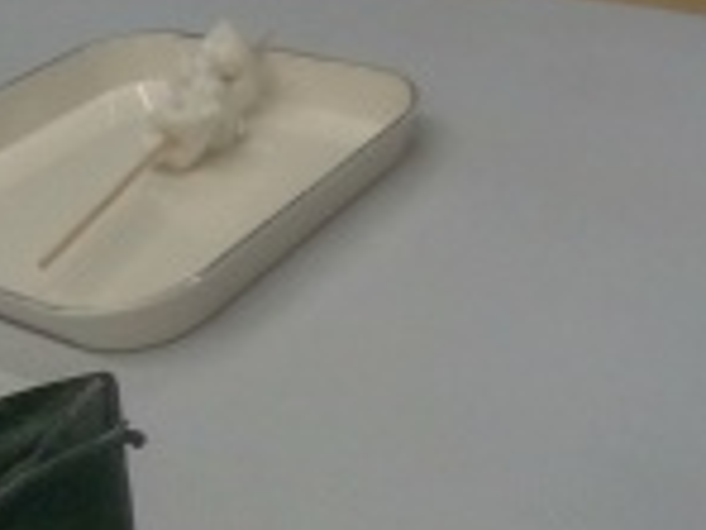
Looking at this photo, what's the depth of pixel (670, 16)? Around 42 centimeters
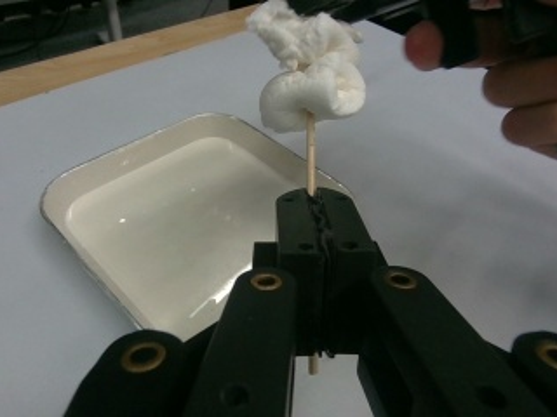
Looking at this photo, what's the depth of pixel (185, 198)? Around 25 centimeters
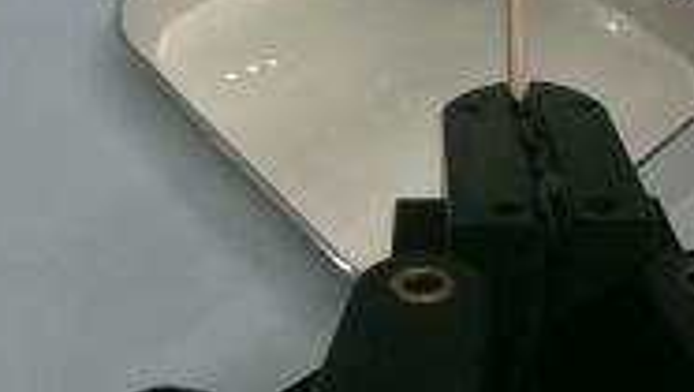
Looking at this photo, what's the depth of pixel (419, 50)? Around 26 centimeters
